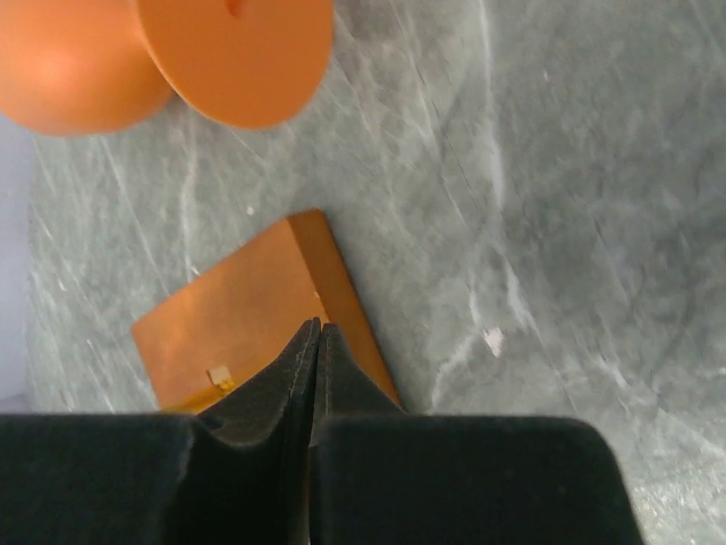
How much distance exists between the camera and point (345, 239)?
20.1 cm

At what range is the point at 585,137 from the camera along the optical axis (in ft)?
0.429

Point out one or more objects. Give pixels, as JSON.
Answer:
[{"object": "orange glass", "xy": [67, 63]}]

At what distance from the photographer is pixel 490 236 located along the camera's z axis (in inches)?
6.15

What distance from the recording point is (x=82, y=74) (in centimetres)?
19.8

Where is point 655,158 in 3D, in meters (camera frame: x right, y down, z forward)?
(0.071, -0.028, 0.122)

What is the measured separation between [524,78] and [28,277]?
0.667 meters

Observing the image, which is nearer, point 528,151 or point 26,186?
point 528,151

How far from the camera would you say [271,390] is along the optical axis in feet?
0.298

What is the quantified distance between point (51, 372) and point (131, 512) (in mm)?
760

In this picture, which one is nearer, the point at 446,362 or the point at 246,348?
the point at 446,362

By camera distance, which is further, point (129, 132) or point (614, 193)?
point (129, 132)

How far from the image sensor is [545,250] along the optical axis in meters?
0.146

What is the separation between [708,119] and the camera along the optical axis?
4.45 inches

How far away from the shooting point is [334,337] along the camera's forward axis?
12.8cm

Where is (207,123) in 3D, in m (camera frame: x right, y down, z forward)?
(-0.079, -0.076, 0.246)

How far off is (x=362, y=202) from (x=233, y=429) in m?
0.130

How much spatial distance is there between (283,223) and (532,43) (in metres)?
0.106
